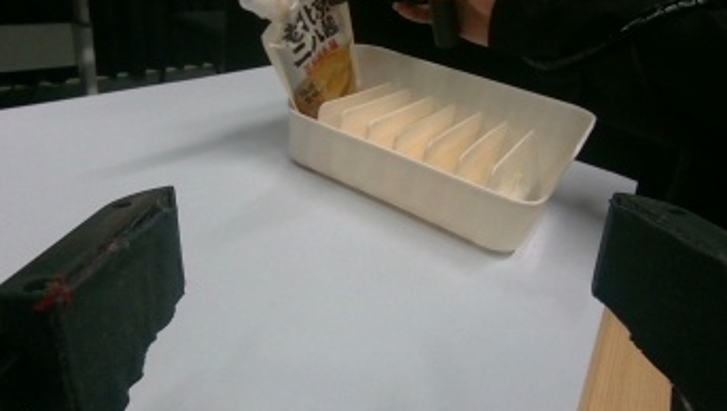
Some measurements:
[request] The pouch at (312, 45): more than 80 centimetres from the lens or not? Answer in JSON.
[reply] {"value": false}
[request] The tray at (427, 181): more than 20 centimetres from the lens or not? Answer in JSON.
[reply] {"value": true}
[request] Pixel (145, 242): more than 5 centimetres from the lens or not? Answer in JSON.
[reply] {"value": true}
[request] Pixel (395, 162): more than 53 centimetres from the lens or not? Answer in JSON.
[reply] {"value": false}
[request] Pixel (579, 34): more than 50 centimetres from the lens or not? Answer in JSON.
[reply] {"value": false}
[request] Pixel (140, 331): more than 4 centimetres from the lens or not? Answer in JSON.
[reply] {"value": true}
